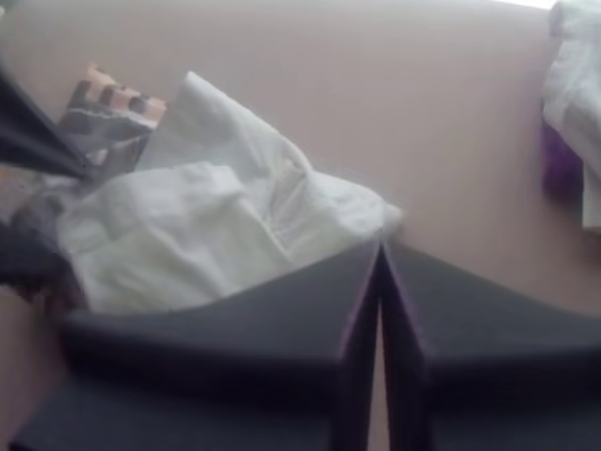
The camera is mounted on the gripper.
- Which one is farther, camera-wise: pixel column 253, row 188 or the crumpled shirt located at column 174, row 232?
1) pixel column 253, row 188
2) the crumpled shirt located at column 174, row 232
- 1)
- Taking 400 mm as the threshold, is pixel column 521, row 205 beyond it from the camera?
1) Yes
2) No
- 2)
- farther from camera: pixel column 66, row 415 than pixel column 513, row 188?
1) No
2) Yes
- 1)
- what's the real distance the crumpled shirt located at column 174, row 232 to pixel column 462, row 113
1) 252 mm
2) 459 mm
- 1)
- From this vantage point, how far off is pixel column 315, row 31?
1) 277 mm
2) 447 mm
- 2)
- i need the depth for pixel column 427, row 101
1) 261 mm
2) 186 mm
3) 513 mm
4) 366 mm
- 4)
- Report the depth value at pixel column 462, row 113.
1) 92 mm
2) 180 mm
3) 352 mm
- 3)
